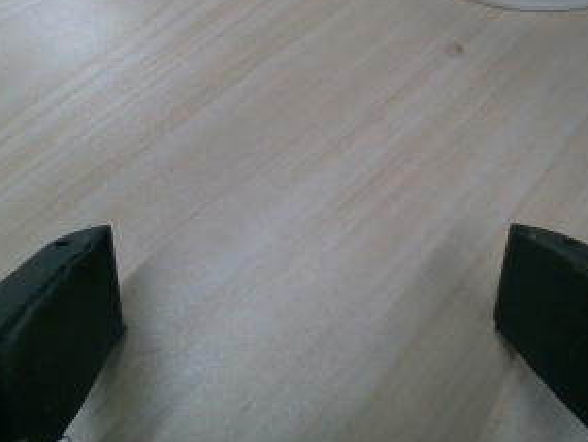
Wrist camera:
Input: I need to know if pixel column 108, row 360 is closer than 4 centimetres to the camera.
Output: No.
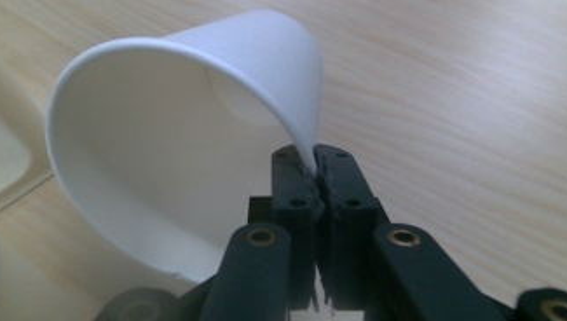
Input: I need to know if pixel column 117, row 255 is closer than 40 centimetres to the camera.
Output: Yes.
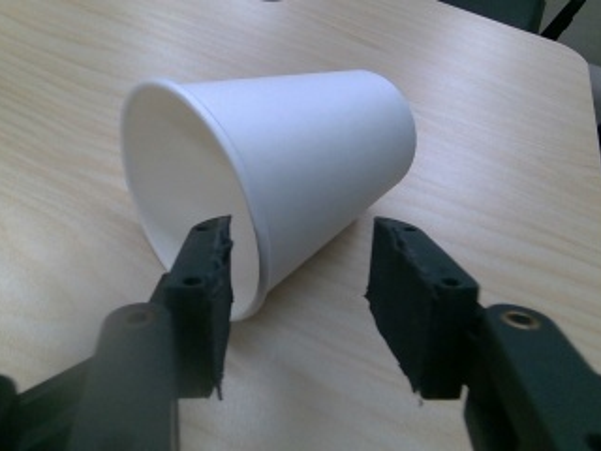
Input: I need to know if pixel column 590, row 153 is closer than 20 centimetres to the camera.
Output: No.
